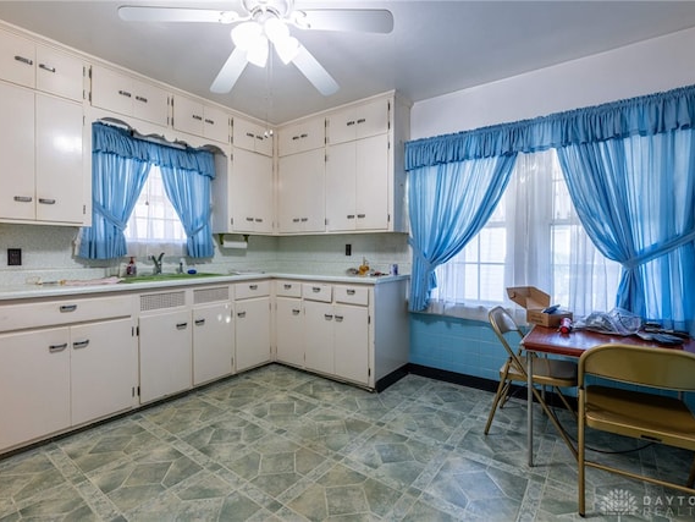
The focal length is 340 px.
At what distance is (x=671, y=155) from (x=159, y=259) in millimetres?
4024

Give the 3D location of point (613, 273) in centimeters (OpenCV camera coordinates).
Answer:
(189, 9, 245)

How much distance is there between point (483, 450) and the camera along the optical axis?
2.13 metres

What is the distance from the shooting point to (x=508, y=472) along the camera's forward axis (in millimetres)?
1916

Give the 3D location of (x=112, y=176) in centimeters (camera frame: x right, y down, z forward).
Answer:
(-197, -71, 288)

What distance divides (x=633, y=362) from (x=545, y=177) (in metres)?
1.62

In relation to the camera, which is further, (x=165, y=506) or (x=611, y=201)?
(x=611, y=201)

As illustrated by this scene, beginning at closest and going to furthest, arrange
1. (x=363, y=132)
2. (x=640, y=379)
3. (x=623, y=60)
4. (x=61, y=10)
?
1. (x=640, y=379)
2. (x=61, y=10)
3. (x=623, y=60)
4. (x=363, y=132)

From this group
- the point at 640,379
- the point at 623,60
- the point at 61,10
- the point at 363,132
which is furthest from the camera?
the point at 363,132

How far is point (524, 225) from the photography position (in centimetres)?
278

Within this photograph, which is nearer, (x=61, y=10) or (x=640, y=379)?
(x=640, y=379)

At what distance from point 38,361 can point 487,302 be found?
3247 mm

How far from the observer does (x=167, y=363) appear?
2758 millimetres

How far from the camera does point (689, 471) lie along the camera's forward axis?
6.35 feet

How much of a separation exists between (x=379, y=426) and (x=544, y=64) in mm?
2996

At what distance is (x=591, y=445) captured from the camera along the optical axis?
7.14ft

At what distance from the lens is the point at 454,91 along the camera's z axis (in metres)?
3.14

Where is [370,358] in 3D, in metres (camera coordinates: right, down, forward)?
(0.20, 0.84, 2.98)

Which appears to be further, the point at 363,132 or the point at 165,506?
the point at 363,132

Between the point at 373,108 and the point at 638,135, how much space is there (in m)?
2.04

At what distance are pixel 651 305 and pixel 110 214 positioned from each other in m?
4.09

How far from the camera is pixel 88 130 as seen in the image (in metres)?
2.54

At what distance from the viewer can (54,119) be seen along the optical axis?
2373 millimetres
